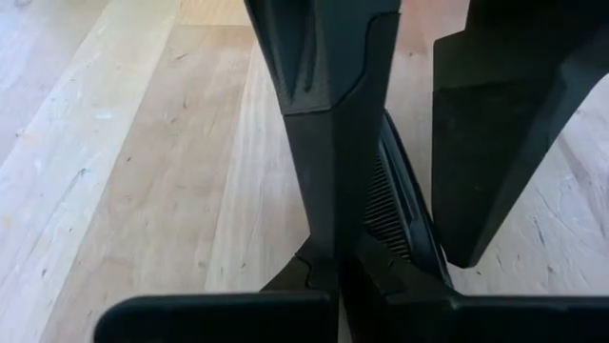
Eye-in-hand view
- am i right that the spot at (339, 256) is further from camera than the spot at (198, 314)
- yes
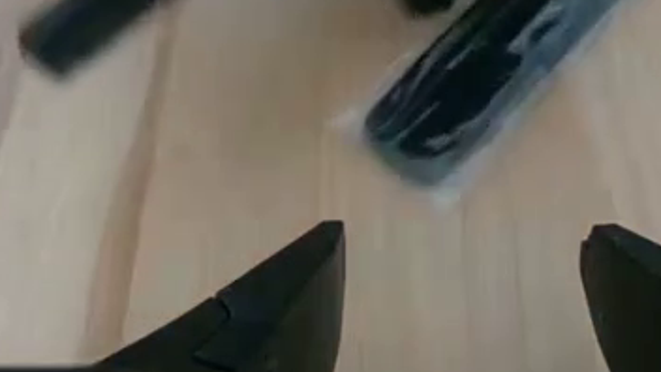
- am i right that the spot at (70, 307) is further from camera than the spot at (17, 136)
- no
